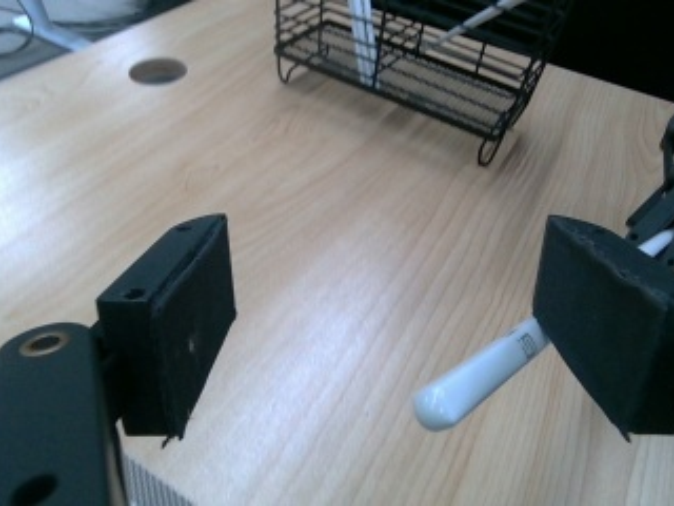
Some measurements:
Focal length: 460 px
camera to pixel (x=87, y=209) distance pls About 295 millimetres from the camera.
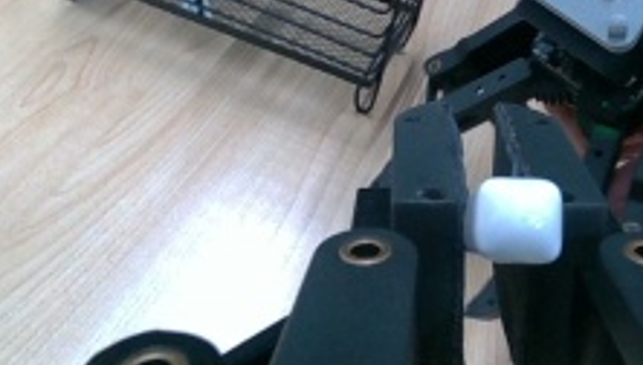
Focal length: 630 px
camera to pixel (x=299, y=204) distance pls About 323 millimetres from the camera.
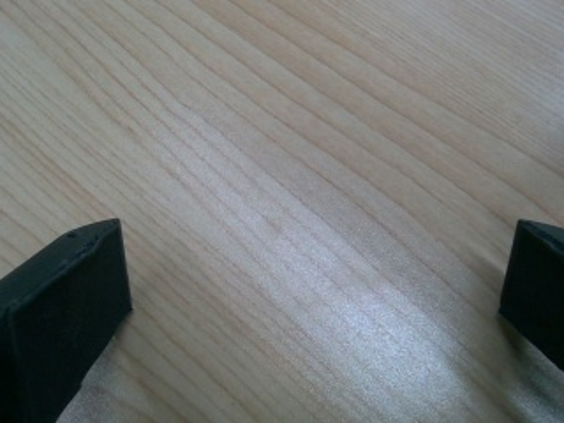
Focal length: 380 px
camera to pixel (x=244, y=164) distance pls About 114 millimetres from the camera.
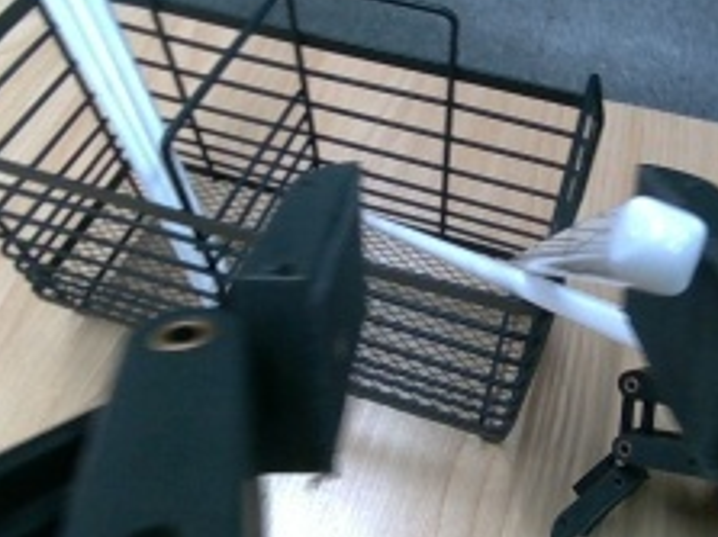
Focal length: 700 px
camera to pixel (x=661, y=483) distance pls About 271 millimetres from the camera.
